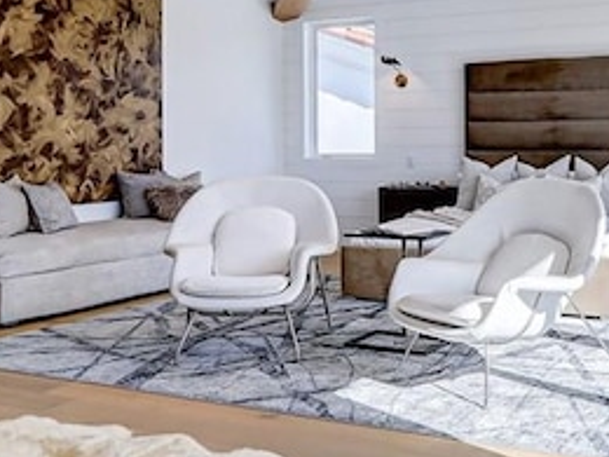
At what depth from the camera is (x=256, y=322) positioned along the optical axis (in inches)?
205

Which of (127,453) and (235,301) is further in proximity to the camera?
(235,301)

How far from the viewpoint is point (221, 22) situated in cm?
813

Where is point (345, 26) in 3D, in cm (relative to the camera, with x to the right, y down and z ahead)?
(46, -225, 870)

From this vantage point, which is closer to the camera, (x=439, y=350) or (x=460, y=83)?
(x=439, y=350)

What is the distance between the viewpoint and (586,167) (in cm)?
651

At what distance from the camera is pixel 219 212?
487 centimetres

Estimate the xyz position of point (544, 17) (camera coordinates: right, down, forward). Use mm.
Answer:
(2289, -2019, 7172)

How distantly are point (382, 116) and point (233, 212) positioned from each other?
3790 millimetres

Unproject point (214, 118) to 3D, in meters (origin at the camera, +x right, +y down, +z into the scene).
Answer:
(-0.87, -1.12, 8.17)

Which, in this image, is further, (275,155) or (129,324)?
(275,155)

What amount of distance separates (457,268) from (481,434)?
1077 millimetres

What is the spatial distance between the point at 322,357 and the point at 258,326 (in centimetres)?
86

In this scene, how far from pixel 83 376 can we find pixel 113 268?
6.29ft

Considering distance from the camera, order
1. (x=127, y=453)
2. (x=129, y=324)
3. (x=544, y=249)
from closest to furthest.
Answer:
1. (x=127, y=453)
2. (x=544, y=249)
3. (x=129, y=324)

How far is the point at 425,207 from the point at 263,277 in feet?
11.3

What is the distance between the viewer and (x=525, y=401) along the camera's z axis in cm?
339

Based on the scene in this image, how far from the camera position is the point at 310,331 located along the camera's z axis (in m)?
4.92

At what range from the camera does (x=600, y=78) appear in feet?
22.2

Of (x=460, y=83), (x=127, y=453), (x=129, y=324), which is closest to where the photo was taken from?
(x=127, y=453)

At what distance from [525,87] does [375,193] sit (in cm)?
203

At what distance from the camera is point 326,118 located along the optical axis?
8.89 meters

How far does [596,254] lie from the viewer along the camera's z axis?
3.47m
